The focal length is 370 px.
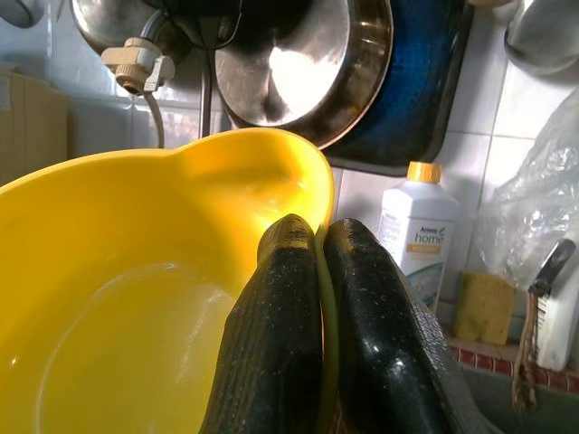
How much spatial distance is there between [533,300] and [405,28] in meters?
0.373

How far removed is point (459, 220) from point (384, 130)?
0.547 feet

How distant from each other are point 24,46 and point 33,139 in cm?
24.7

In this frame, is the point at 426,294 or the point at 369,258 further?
the point at 426,294

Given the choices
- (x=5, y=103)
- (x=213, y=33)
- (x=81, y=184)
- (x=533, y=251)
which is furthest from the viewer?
(x=5, y=103)

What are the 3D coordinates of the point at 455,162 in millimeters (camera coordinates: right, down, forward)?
(235, -70, 507)

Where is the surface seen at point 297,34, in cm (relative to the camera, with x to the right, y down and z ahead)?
(1.1, -23.0, 46.8)

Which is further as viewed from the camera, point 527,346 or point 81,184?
point 527,346

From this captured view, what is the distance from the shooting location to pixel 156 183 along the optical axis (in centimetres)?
13.6

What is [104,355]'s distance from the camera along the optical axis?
136 millimetres

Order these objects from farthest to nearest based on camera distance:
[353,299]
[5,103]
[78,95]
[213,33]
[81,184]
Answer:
[78,95], [5,103], [213,33], [81,184], [353,299]

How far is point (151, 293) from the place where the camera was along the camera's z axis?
5.79 inches

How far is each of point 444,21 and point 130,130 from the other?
1.760 ft

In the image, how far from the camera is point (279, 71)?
49.0 cm

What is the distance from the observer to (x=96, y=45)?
501 millimetres

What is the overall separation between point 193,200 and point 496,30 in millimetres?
509

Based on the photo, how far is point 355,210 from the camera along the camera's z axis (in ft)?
1.820

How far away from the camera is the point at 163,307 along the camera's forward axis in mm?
145

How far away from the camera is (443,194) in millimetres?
438

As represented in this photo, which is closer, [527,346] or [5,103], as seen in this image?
[527,346]

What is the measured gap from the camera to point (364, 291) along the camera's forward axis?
0.206 ft

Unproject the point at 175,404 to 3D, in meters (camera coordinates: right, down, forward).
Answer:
(-0.038, 0.066, 0.123)

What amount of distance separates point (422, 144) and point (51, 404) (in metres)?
0.463
